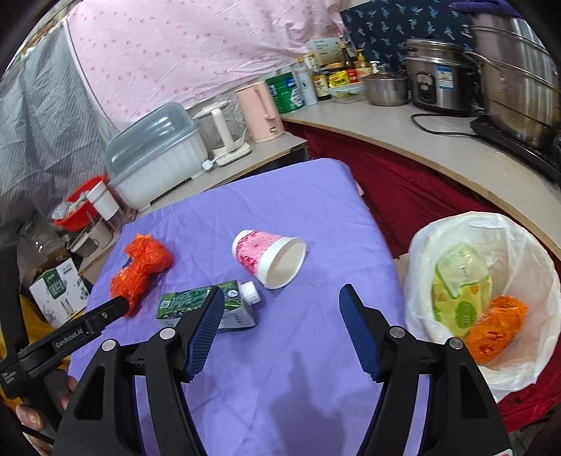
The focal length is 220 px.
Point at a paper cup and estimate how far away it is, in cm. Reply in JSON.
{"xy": [273, 259], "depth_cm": 25.4}
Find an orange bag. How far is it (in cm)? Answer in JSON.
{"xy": [150, 257], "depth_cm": 34.6}
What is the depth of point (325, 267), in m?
0.29
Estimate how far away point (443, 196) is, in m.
0.38
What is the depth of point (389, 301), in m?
0.23
